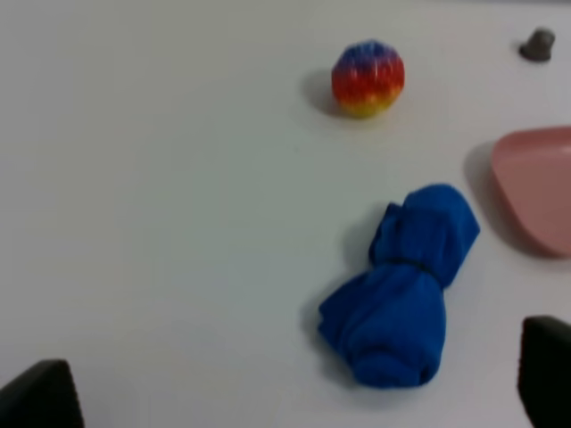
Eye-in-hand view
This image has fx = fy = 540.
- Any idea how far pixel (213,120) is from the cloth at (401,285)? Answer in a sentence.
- My estimate is 26.6 cm.
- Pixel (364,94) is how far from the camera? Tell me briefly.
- 52.4 cm from the camera.
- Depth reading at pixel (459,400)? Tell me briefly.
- Approximately 37.4 cm.
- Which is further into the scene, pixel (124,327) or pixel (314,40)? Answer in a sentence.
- Pixel (314,40) sits farther back.
